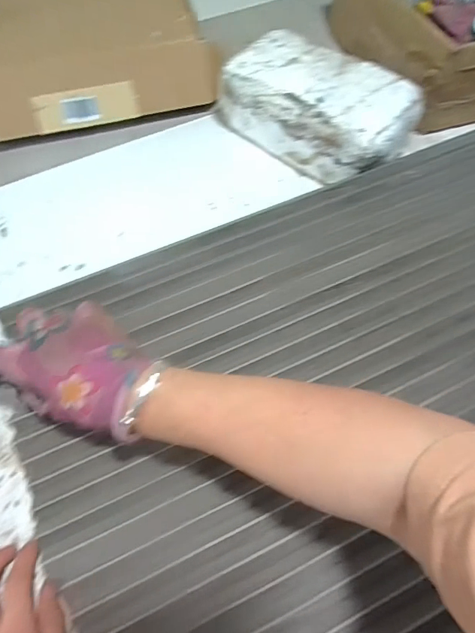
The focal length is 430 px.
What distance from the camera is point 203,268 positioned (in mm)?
446

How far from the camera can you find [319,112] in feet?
1.674

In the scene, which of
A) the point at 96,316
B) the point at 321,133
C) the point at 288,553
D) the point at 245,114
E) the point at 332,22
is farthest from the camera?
the point at 332,22

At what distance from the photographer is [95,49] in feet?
1.978

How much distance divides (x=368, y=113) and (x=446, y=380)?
313 mm

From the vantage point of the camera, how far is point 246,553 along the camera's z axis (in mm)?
321

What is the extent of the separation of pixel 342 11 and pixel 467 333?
0.620m

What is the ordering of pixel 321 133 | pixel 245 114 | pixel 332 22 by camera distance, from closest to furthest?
pixel 321 133 → pixel 245 114 → pixel 332 22

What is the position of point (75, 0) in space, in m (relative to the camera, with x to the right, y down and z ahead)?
(-0.217, -0.423, 0.574)

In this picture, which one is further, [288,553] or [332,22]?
[332,22]

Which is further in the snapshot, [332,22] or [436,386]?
[332,22]

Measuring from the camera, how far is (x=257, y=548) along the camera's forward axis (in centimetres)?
32.2

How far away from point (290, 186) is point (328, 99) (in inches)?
4.49

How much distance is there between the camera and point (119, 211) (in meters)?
0.572

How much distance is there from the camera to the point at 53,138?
63.8cm

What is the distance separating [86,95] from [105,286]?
36.1cm

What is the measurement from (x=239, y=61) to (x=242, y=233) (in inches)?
10.08

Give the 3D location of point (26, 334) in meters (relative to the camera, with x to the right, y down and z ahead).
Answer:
(-0.168, 0.014, 0.341)

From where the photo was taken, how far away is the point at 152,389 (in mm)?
299

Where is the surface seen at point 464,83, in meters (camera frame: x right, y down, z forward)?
(0.299, -0.307, 0.564)

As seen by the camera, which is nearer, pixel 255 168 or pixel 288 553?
pixel 288 553

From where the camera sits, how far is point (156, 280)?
0.438m

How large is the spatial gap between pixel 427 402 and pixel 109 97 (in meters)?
0.589
